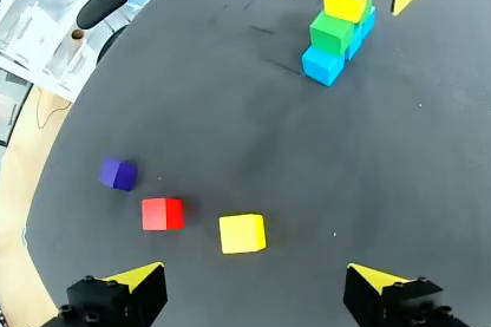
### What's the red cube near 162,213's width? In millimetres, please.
Looks like 29 millimetres.

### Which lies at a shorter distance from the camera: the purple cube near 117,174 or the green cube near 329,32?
That's the green cube.

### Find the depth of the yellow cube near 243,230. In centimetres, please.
Looks like 19 centimetres.

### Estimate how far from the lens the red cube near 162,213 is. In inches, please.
9 inches, roughly.

